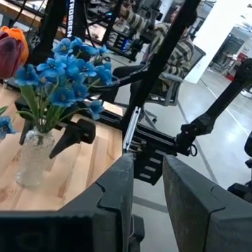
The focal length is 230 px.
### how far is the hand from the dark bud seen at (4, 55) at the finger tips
21.9 cm.

